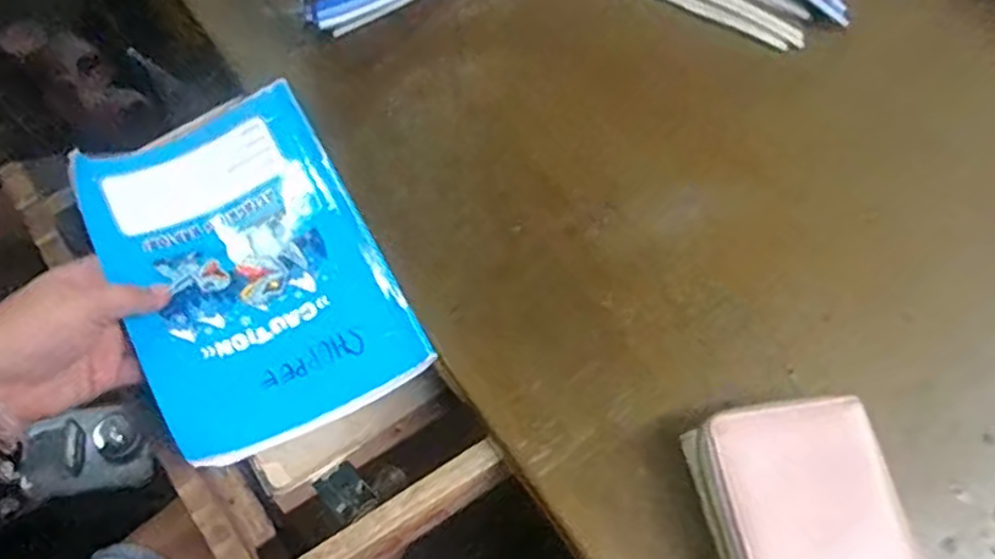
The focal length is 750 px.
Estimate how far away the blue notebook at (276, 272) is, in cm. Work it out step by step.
Edge pixels: (190, 122), (321, 427)
Actual size ≈ 19.3 cm
Size in pixels = √((321 − 190)² + (427 − 122)²) = 332 px
Depth = focal length × actual size / size in pixels = 750 × 19.3 / 332 = 43.6 cm
